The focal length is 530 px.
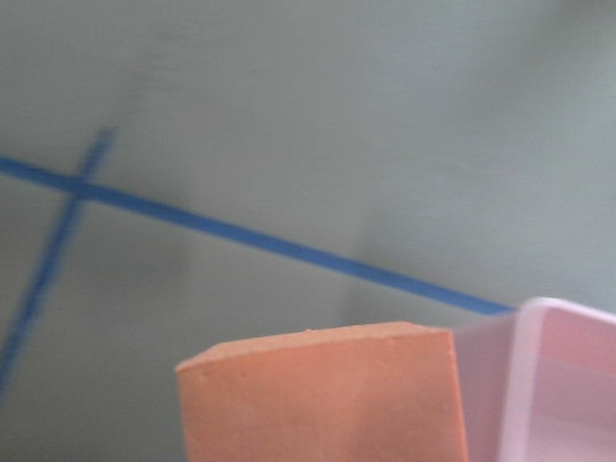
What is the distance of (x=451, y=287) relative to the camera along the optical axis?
13.84 inches

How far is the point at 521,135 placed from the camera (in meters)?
0.40

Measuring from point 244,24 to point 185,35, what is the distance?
0.135 feet

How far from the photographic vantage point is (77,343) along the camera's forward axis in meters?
0.28

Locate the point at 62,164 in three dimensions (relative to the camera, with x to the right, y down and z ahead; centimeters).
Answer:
(-14.2, -3.8, 30.0)

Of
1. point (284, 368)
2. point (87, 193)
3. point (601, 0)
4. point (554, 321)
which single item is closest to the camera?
point (284, 368)

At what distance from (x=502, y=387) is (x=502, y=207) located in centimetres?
16.8

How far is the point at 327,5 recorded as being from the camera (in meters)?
0.37

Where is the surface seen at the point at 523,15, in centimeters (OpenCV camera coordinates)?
(17.2, -17.2, 42.4)

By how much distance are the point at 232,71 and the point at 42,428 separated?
0.24 metres

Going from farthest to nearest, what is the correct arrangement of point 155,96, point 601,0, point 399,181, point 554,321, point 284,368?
point 601,0 > point 399,181 > point 155,96 > point 554,321 > point 284,368

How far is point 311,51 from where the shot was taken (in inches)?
14.29

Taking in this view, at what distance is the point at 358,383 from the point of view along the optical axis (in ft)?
0.43

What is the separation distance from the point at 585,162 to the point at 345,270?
216mm

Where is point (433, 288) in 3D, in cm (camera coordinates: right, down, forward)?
(8.2, 3.7, 34.7)

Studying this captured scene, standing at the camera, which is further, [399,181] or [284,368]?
[399,181]

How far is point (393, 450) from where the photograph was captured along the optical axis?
131 mm

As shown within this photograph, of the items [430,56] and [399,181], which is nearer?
[399,181]

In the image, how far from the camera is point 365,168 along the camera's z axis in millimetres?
354

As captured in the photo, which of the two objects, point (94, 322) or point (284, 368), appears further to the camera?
point (94, 322)

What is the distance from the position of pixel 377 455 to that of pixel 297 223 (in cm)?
21.2

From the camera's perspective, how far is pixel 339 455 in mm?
130

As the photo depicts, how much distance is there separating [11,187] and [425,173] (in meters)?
0.26
